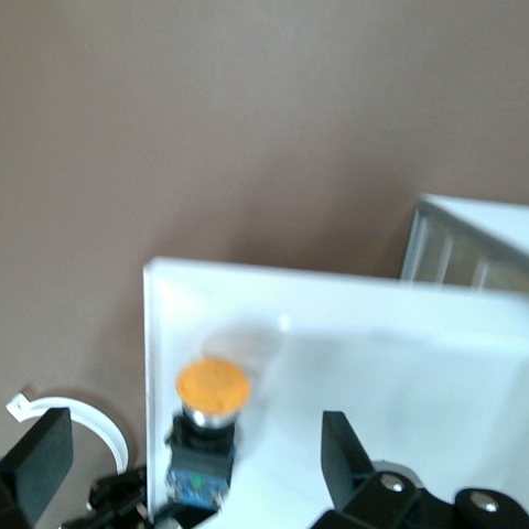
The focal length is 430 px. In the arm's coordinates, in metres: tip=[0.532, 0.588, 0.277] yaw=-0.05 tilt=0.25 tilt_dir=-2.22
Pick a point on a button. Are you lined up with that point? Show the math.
Button: pixel (209, 401)
Going straight down, the gripper lands at: (225, 336)
Offset right in the image ≈ -0.006 m
Offset up in the image ≈ -0.025 m
Image right, in the arm's axes = (cos(yaw), sin(yaw)) = (cos(-0.05), sin(-0.05)) = (0.999, -0.050)
Image up, in the arm's axes = (-sin(yaw), cos(yaw)) = (0.050, 0.999)
Move = offset right × image right + offset up × image up = -0.006 × (0.999, -0.050) + (-0.025) × (0.050, 0.999) = (-0.007, -0.025) m
New position = tip + move = (0.532, 0.588) + (-0.007, -0.025) = (0.525, 0.563) m
Distance to move = √((-0.007)² + (-0.025)²) = 0.026 m
Lined up (within 0.02 m)? 0.026 ≥ 0.02, so no
